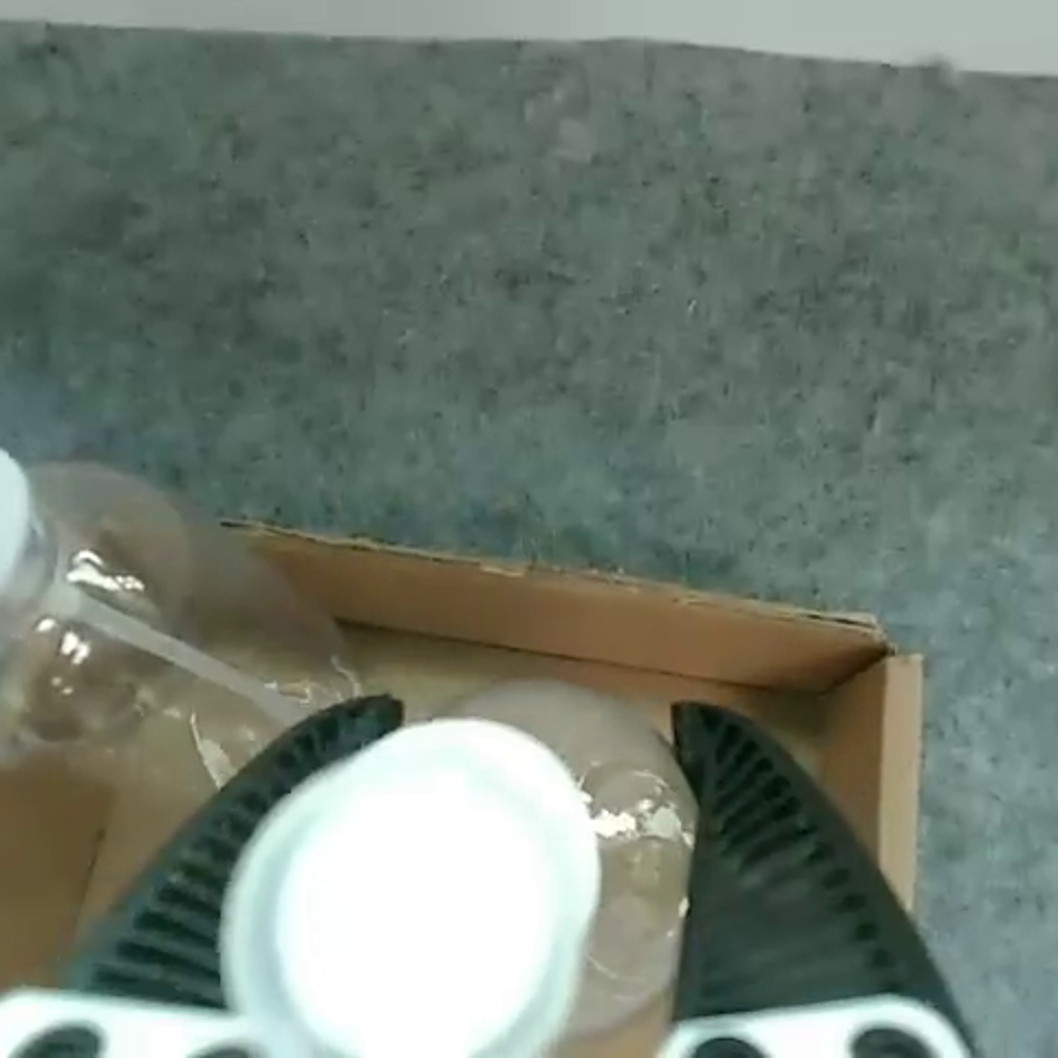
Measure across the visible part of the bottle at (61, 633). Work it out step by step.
True size ~ 3.7 cm
Opposite edges: (20, 757), (115, 473)
Size in pixels = sqrt((115 - 20)**2 + (757 - 473)**2) = 299 px
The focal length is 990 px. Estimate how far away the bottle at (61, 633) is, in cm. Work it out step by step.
Distance from the camera = focal length * true size / size in pixels = 990 * 3.7 / 299 = 12.3 cm
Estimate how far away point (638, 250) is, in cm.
23.0
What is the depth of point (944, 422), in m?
0.21
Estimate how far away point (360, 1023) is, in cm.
6.7
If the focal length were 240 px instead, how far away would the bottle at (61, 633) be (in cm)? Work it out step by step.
Distance from the camera = focal length * true size / size in pixels = 240 * 3.7 / 299 = 3.0 cm
